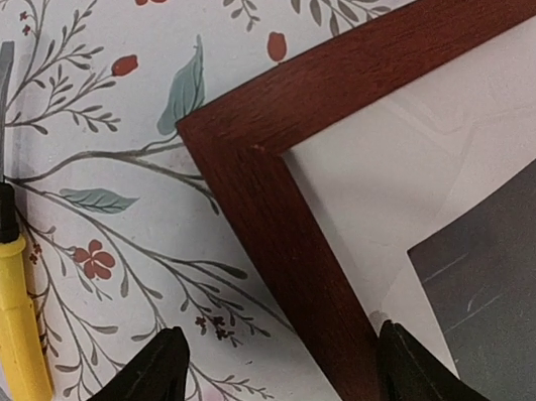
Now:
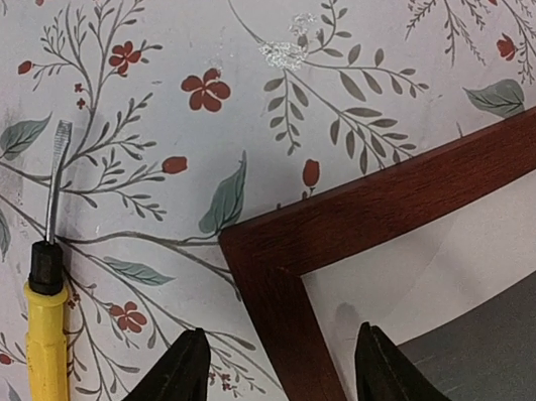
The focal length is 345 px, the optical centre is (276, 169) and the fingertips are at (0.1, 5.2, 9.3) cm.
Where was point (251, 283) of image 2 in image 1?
[222, 173]
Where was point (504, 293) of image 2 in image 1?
[530, 168]
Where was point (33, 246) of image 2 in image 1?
out of view
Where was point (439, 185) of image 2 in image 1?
[424, 32]
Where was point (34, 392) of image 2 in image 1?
[9, 375]
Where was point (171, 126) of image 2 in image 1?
[117, 27]
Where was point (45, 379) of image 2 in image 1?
[15, 354]
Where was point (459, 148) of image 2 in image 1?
out of view
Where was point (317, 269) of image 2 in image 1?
[300, 142]
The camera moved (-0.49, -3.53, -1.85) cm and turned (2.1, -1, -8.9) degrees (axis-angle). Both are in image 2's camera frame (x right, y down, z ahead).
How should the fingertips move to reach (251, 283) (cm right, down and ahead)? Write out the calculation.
Same point in image 1: (222, 173)
Lens distortion: small
Without the rotation = (222, 173) rotated by (-2.1, 1, 8.9) degrees = (227, 178)
Shift in y = 178 - 283 = -105 px
Pixels from centre = 178 - 169 = 9 px
Depth = (focal length × move down - pixels from centre × move ahead) / shift = (345 × (-3.53) - 9 × (-1.85)) / (-105) = (-1217.85 - (-16.65)) / (-105) = -1201.2 / (-105) = 11.4 cm
Right of the camera = (x - centre x) × depth / focal length = (251 - 276) × 11.4 / 345 = -0.8 cm
Down from the camera = (y - centre y) × depth / focal length = (283 - 169) × 11.4 / 345 = 3.8 cm
From the fingertips = (right, down, depth) - fingertips = (-0.8, 3.8, 11.4) - (0.1, 5.2, 9.3) = (-0.9, -1.4, 2.1) cm
Would closing now pinch that exact spot? no
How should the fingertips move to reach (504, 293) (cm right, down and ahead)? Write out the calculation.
Same point in image 1: (530, 168)
Lens distortion: too large to triangulate
Depth by eye ≈ 11.8 cm
Right of the camera ≈ 9.7 cm
Down from the camera ≈ 5.3 cm
From the fingertips = (right, down, depth) - fingertips = (9.7, 5.3, 11.8) - (0.1, 5.2, 9.3) = (9.6, 0.1, 2.5) cm
Would closing now pinch that exact spot? no
